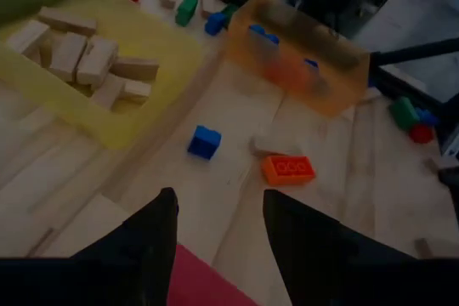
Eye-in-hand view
<question>What is the distance that the fingertips are from the small blue cube seen at (206, 138), in cm?</question>
<answer>roughly 21.7 centimetres</answer>
<question>What would it take, sideways and vertically, for the arm to point at the pale wooden block seen at (63, 21), in cm?</question>
<answer>20.2 centimetres to the left, then 10.2 centimetres up</answer>
<question>How far is the orange two-stud brick displaced sideways from the gripper fingers, in cm?</question>
<answer>10.3 centimetres to the right</answer>
<question>fingers to the tan wooden block seen at (23, 42) how far
Give it in cm.</question>
<answer>roughly 33.8 centimetres</answer>
<question>gripper pushed 44 centimetres where it points... still short of the orange two-stud brick?</question>
<answer>no</answer>
<question>Given the gripper's current pointing direction, how far ahead of the fingertips is the pale wooden block seen at (63, 21), in cm?</question>
<answer>roughly 33.0 centimetres</answer>
